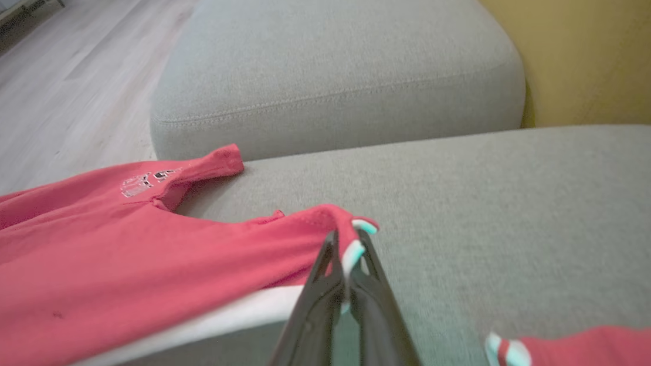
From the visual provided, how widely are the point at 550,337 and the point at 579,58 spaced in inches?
14.34

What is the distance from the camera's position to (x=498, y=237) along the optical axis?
177 mm

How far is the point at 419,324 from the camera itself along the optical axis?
0.147m

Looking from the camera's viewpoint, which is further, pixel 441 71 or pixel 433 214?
pixel 441 71

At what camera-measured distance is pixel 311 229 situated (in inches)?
5.81

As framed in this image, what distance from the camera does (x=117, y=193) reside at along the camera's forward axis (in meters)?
0.253

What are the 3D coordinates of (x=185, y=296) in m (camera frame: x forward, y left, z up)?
(0.144, 0.071, -0.057)

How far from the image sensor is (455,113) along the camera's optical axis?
396 millimetres

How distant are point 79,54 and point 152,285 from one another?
1.954 metres

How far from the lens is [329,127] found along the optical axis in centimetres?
40.2

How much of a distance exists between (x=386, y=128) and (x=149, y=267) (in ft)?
1.059

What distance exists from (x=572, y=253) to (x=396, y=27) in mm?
376

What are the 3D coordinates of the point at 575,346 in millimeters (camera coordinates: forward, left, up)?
(104, -105, -68)

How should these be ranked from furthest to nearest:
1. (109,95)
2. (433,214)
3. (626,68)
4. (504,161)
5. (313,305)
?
(109,95) > (626,68) > (504,161) > (433,214) > (313,305)

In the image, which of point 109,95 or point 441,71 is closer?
point 441,71

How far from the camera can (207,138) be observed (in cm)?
41.3

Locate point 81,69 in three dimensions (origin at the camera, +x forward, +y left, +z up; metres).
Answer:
(1.439, 1.135, 0.527)

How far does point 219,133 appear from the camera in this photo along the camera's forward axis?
0.410 metres

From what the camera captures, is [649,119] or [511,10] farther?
[511,10]

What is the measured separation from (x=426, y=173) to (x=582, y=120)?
289 mm

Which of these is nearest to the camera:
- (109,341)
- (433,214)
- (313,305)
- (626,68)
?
(313,305)

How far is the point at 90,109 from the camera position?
1168 millimetres

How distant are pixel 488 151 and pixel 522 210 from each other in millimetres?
72
